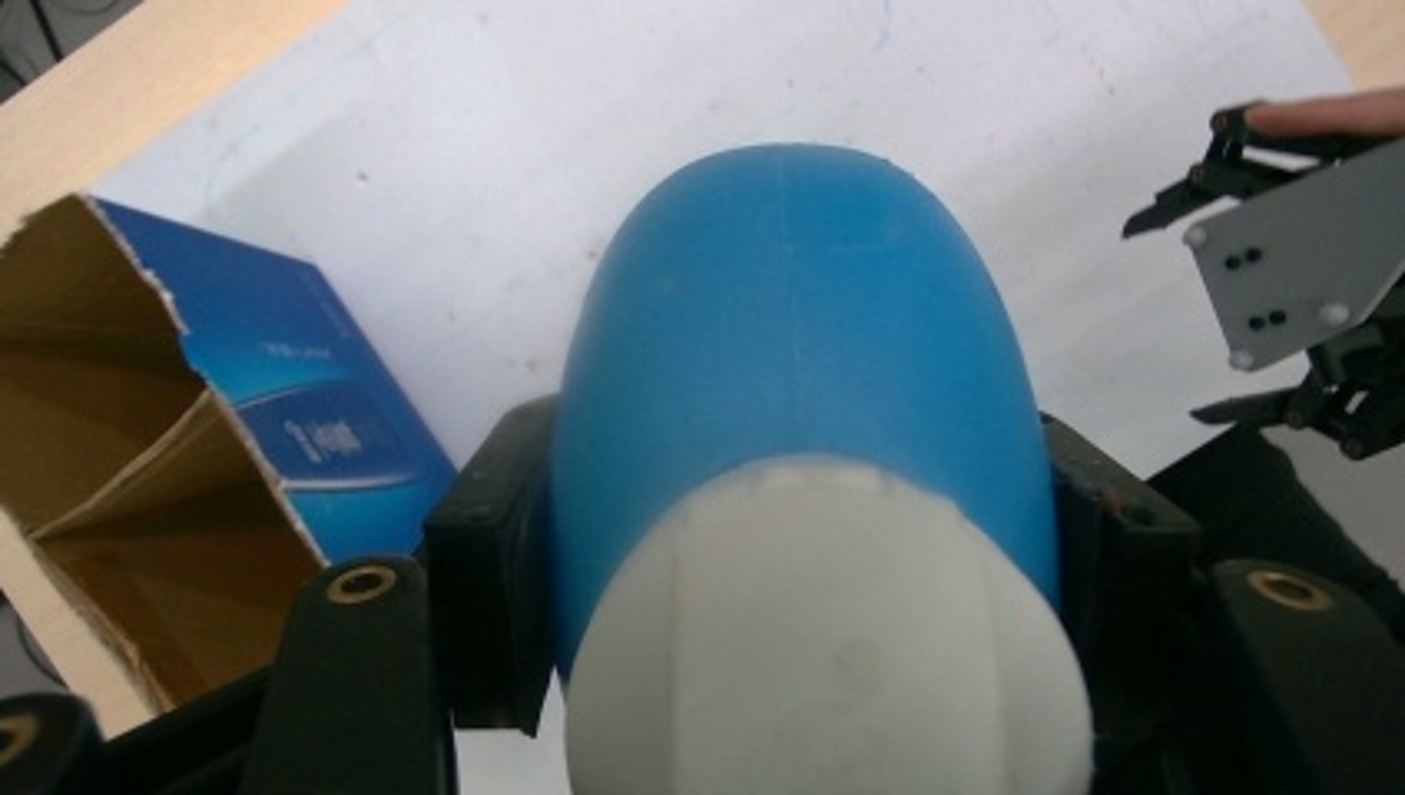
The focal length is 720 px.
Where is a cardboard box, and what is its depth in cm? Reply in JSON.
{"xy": [220, 455], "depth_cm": 34.5}
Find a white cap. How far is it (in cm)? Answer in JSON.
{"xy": [826, 654], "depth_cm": 5.2}
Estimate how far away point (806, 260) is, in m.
0.077
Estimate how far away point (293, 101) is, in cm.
43.9
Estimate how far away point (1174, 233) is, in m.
0.422
